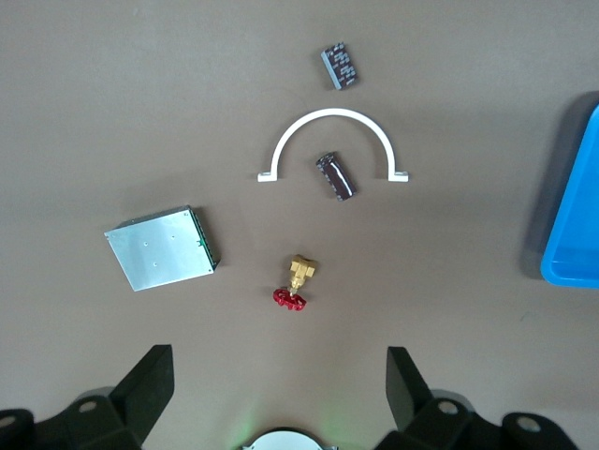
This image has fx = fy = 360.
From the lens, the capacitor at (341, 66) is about 16.7 inches away.
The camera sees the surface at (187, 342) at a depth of 24.1 inches.
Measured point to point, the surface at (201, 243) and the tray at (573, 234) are 20.8 inches apart.
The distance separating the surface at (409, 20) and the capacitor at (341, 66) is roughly 3.9 inches.
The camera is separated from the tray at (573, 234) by 20.2 inches.
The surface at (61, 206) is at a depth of 20.9 inches.
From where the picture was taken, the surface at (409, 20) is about 16.8 inches away.
